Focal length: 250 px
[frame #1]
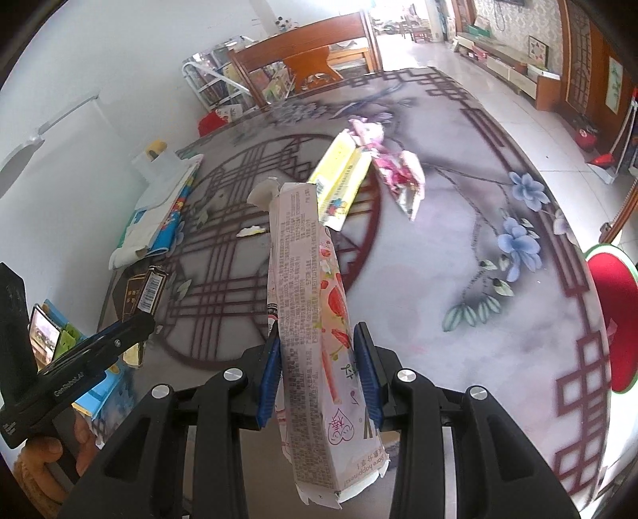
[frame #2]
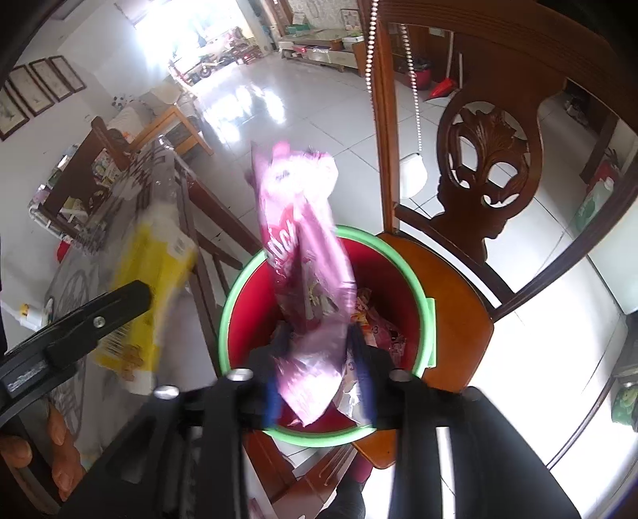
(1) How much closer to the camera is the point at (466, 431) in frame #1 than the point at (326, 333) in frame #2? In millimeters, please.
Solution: 50 millimetres.
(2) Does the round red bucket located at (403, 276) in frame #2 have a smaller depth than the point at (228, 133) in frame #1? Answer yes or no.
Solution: Yes.
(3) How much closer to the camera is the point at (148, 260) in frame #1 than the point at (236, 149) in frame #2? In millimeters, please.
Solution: 1306 millimetres.
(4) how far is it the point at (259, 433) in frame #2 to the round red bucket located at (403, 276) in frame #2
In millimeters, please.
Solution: Approximately 265 millimetres.
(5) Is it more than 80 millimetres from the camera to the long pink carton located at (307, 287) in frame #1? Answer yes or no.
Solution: Yes.
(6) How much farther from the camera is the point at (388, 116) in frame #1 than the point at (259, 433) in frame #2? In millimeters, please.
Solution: 97 millimetres.
